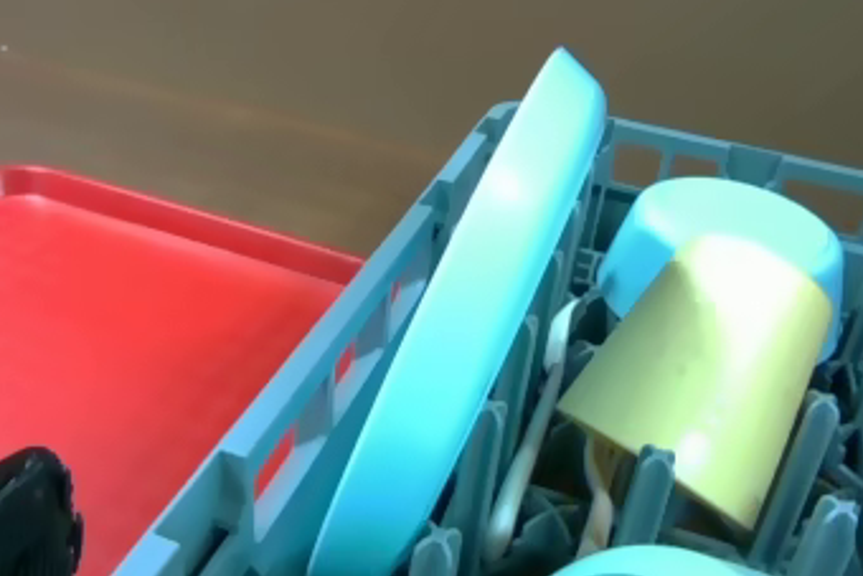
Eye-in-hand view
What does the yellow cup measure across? 6.1 cm
